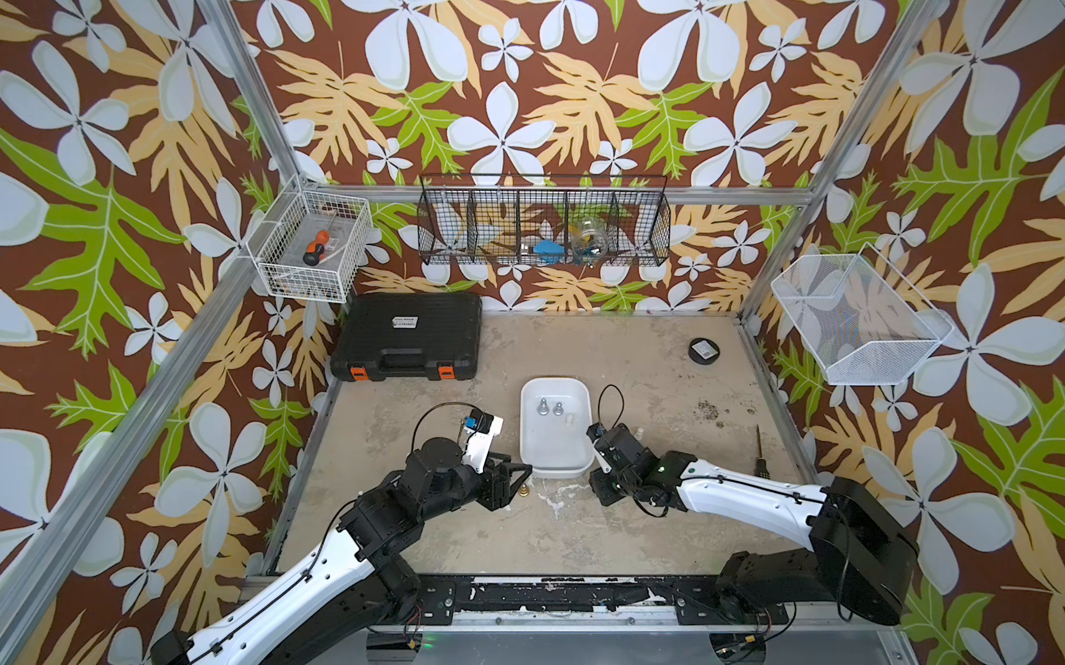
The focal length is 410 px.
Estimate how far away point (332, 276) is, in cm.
78.1
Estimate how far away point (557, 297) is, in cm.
123.3
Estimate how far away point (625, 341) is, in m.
1.177
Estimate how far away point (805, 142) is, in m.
0.879
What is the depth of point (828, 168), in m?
0.893
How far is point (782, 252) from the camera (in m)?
1.078
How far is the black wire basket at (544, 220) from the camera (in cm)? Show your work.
True size ≈ 20.9 cm
Edge pixels: (544, 264), (545, 175)
Apparent size = √((545 - 544)² + (264 - 175)²) = 89 px
Depth = focal length × true size / apparent size = 410 × 20.9 / 89 = 96.3 cm
